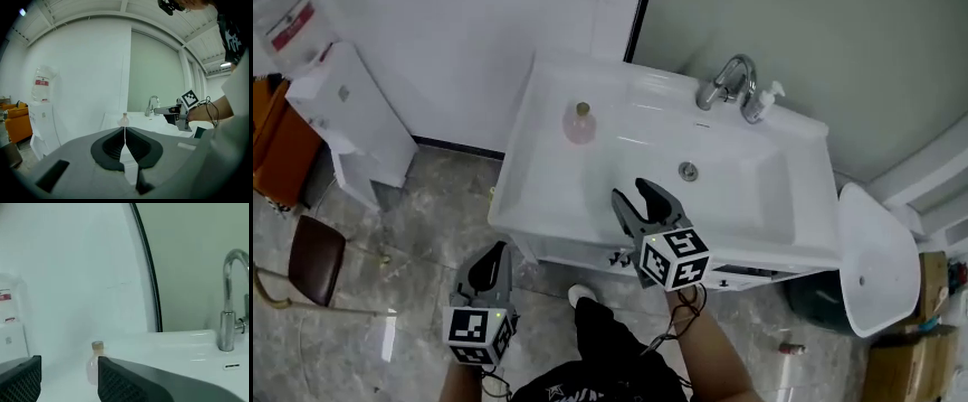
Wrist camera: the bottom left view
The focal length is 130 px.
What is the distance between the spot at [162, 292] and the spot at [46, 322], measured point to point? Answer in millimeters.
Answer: 715
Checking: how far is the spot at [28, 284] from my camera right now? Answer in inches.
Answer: 32.1
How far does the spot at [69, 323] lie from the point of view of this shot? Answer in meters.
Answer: 0.675
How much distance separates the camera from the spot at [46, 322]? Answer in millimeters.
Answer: 762
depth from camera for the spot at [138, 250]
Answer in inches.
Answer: 21.2
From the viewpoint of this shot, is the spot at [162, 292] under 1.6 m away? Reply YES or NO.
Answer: YES
